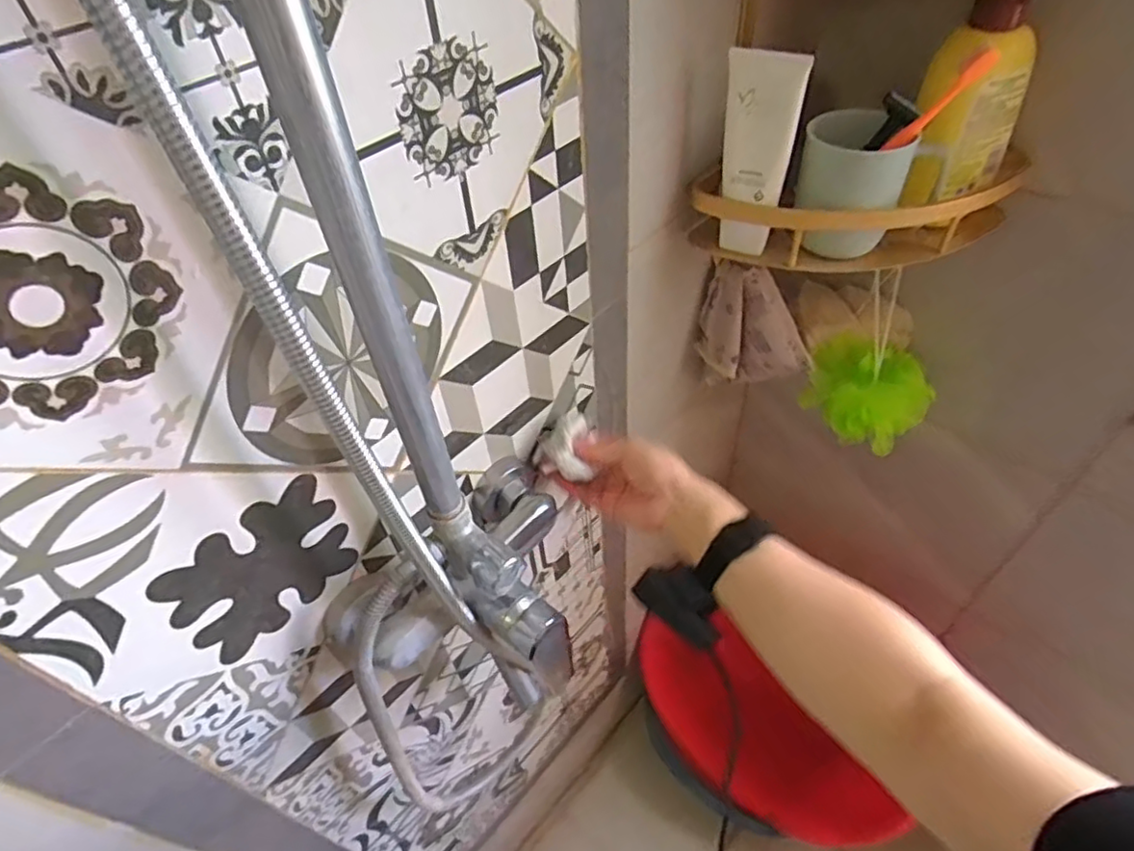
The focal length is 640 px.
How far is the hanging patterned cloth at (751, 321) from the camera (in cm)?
69.8
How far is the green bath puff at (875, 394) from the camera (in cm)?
72.3
